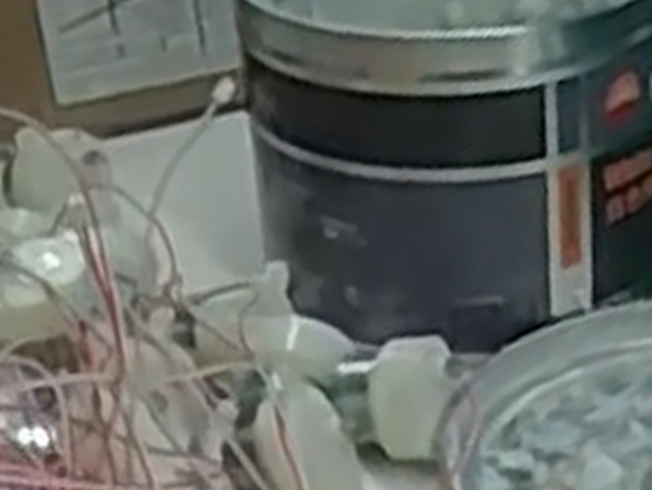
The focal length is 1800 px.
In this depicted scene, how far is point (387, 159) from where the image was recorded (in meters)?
0.489

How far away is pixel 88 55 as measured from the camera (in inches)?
25.46

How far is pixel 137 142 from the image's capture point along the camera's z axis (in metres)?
0.669

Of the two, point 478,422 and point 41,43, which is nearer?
point 478,422

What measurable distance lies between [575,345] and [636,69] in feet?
0.258

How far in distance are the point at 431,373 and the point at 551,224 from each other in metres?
0.059

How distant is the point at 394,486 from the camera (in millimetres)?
470

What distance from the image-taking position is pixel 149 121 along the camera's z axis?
26.30 inches

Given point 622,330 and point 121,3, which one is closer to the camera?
point 622,330

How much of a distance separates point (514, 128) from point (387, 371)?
0.073 m

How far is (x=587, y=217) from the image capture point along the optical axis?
0.496 metres

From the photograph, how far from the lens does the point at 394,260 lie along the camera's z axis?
50.0 centimetres

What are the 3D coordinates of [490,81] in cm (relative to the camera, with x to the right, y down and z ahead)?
(4.3, -4.3, 47.1)

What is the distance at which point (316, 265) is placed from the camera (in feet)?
1.688

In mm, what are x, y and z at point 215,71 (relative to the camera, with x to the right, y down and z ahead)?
(-40, -63, 664)

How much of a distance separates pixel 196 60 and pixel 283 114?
0.552 feet

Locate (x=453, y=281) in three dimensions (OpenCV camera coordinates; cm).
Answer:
(3.5, 1.0, 49.7)

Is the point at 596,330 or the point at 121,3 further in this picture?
the point at 121,3

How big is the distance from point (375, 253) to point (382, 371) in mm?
49

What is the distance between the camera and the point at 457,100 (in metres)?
0.474
